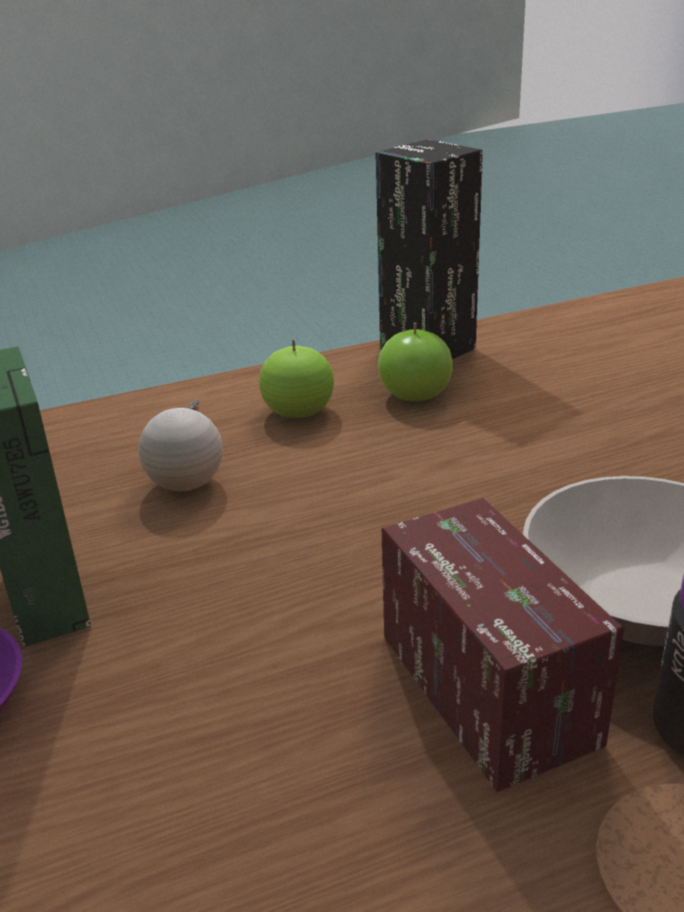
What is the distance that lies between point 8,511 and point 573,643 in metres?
0.32

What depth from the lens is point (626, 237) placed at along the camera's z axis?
3.72m

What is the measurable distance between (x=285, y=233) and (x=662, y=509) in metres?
3.51

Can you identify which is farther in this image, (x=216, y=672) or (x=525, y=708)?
(x=216, y=672)

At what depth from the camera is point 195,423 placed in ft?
2.29

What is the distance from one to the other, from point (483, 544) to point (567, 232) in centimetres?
354.0

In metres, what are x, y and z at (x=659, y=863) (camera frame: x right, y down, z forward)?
(0.147, 0.189, 0.427)

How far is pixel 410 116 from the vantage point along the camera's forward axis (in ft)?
17.05

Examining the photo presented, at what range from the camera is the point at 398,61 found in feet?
16.39

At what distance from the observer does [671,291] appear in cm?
104.3

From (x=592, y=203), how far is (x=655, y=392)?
141.20 inches

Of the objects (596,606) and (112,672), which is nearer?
(596,606)

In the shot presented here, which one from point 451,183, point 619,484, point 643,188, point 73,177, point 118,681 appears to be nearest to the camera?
point 118,681

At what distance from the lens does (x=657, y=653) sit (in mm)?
550

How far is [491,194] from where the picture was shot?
4.34 m

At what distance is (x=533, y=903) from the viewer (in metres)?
0.42

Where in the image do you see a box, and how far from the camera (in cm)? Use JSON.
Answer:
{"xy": [499, 640], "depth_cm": 44.3}

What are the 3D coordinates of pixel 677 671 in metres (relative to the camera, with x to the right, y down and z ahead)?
(0.168, 0.108, 0.461)
